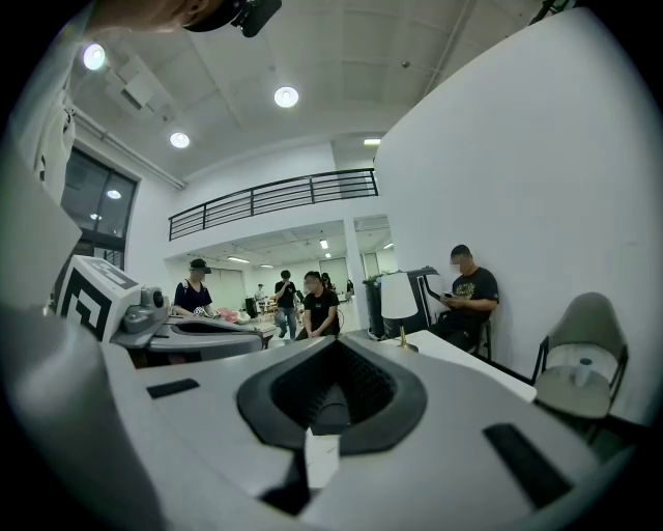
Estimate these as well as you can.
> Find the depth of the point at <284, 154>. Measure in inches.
about 140.8 in
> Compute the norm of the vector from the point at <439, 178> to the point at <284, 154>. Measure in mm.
about 3878 mm
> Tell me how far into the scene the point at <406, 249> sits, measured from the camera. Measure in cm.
about 252.3 cm
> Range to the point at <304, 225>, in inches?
about 125.5 in
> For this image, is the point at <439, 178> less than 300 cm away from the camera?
yes
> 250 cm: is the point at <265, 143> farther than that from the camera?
yes
